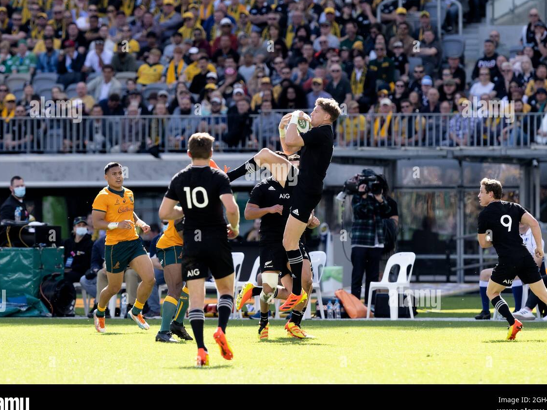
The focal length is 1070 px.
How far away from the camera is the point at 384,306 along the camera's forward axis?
1538 cm

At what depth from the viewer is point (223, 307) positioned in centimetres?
858

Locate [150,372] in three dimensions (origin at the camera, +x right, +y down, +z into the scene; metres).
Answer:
(-0.90, 1.23, 7.85)

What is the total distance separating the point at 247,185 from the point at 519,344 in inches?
498

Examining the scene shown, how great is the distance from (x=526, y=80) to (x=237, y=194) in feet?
21.4

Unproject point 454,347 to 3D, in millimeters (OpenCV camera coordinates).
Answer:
(1708, 1347, 10070)

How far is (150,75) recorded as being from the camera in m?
23.7

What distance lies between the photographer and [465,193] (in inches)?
946

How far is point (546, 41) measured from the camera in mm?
22046

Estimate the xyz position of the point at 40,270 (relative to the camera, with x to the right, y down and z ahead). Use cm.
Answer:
(-343, 97, 1570)

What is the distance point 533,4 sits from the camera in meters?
25.0

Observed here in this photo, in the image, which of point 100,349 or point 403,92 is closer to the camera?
point 100,349

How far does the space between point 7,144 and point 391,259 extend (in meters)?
10.4

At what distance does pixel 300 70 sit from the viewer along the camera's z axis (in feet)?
72.6

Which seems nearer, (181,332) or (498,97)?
(181,332)

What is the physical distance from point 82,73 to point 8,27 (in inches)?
146

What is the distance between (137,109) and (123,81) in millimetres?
2001

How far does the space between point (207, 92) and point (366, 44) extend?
11.8 ft

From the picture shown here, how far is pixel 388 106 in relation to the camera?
21.2m

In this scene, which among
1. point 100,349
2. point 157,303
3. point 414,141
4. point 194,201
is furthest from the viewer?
point 414,141

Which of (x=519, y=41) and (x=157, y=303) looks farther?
(x=519, y=41)

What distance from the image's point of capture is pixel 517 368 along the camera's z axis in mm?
8069

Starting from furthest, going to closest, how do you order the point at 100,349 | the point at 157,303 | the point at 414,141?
the point at 414,141 → the point at 157,303 → the point at 100,349
